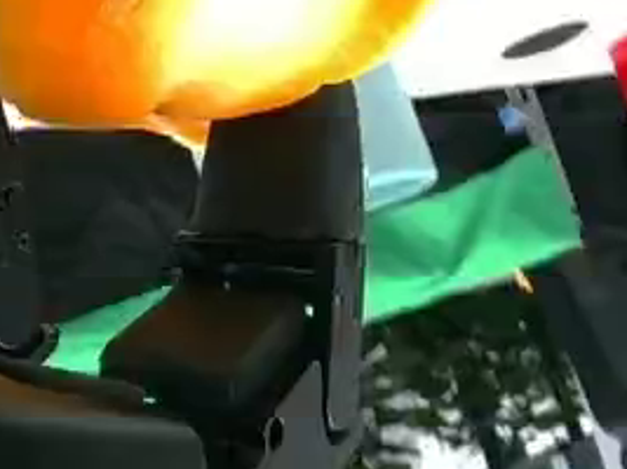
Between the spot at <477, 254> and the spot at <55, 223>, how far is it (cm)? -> 49.1
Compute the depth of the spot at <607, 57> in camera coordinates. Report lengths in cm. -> 67.3
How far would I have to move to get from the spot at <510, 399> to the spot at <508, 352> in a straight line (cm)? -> 23.0
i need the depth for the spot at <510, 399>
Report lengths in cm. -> 463.5
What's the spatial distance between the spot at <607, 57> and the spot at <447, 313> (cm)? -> 412.2
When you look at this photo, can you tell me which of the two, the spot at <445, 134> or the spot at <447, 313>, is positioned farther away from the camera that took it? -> spot at <447, 313>
